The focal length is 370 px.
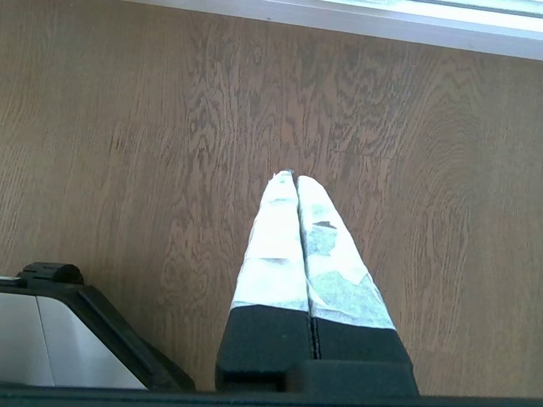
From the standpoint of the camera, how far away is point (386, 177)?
2.233 feet

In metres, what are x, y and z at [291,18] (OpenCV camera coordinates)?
(0.037, -0.345, 0.678)

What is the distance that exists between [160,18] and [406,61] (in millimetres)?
475

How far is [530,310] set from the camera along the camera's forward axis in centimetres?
68.1

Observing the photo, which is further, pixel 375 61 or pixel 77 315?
pixel 375 61

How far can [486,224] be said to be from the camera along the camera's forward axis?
0.69 m

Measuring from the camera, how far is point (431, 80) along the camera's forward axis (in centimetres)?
69.6

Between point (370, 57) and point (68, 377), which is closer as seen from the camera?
point (68, 377)

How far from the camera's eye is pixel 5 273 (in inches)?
25.24

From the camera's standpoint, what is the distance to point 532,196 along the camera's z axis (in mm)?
694

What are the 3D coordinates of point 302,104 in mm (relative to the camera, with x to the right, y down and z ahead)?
(58, -184, 683)

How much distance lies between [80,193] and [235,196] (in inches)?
11.21

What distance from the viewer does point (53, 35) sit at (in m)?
0.67

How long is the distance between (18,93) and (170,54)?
0.29 meters

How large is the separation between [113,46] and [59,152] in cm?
22.4

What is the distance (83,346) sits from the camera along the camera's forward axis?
0.39 m

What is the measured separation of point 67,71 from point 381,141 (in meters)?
0.60

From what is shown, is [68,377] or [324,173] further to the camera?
[324,173]

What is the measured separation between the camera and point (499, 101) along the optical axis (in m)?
0.70

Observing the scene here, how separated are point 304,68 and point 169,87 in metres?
0.25

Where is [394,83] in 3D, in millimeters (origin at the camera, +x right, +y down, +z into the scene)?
(231, -225, 692)
